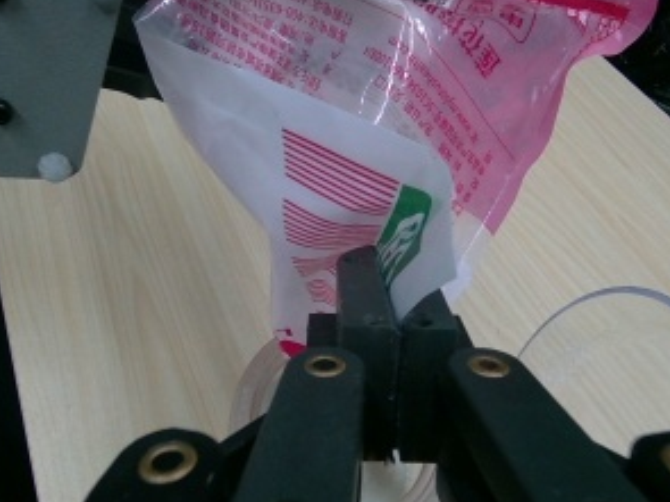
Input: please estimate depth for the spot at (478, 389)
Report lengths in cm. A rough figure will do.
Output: About 7 cm.
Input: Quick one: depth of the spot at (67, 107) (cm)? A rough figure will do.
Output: About 9 cm.
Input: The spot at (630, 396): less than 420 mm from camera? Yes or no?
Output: Yes.
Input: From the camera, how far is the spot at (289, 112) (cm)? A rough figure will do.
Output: About 9 cm.
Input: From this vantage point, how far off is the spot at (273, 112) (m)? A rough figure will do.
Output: About 0.09 m.
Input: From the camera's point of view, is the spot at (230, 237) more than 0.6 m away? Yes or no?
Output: No.
